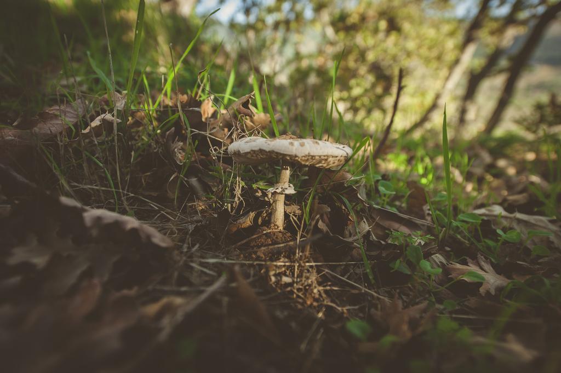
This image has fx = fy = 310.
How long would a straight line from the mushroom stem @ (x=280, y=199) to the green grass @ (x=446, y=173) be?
0.156 m.
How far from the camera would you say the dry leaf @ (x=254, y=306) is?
0.185 m.
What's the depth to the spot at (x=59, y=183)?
0.265 m.
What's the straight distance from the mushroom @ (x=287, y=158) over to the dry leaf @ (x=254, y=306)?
0.104 m.
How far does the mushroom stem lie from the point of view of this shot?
0.260 m.
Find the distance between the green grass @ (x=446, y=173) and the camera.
0.285 m.
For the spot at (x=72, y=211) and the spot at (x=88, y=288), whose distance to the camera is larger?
The spot at (x=72, y=211).
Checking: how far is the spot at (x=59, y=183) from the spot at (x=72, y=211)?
0.083 m.
